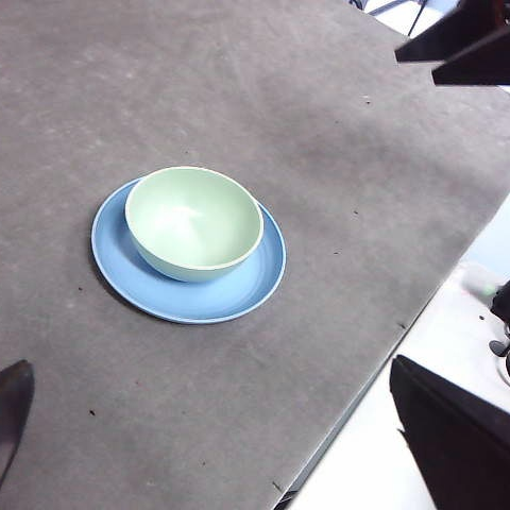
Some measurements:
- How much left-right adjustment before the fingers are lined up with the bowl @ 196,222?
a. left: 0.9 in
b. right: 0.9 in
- a
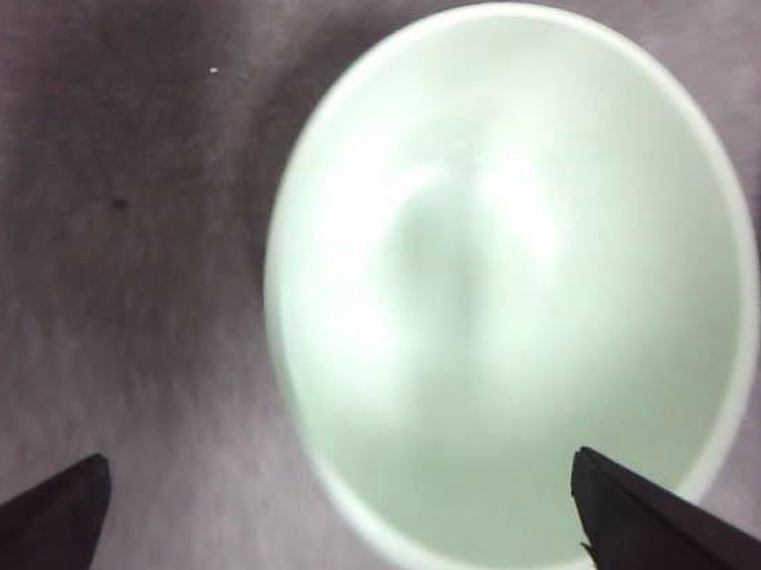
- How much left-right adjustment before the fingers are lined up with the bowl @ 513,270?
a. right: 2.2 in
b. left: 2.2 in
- a
